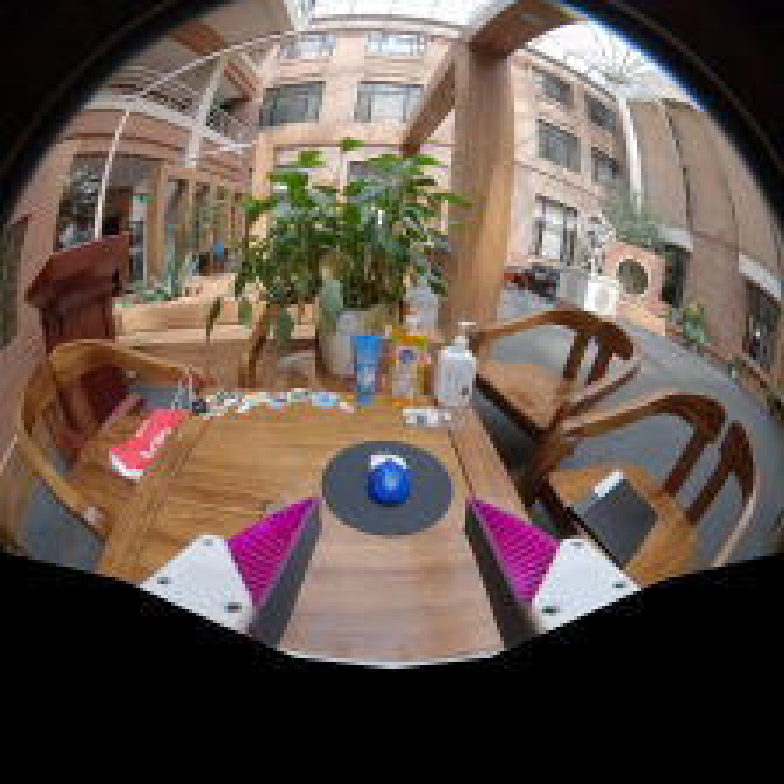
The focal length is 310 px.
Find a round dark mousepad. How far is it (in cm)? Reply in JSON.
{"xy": [344, 484], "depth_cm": 47.2}
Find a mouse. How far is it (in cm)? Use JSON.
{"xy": [386, 481], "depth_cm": 43.7}
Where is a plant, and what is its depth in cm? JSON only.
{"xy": [316, 264], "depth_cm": 93.8}
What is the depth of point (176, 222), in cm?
408.7
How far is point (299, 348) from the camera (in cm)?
160.5
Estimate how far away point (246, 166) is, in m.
5.553
